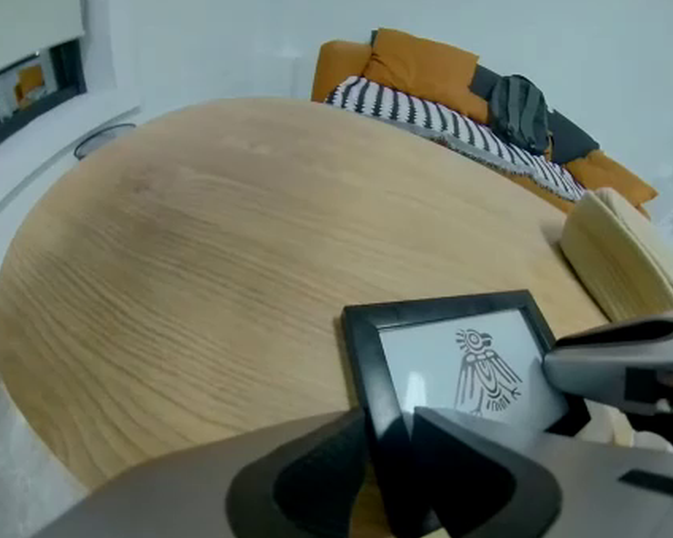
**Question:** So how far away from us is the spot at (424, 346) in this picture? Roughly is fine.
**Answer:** 5 inches

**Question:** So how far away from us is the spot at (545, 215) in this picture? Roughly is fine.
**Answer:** 11 inches

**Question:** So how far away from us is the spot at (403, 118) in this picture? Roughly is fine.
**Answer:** 31 inches

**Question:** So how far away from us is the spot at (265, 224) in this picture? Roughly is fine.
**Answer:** 7 inches

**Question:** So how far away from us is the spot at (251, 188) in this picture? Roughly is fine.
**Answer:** 8 inches

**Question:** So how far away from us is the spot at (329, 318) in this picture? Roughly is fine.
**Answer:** 5 inches

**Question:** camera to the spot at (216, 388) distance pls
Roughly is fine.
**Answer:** 4 inches

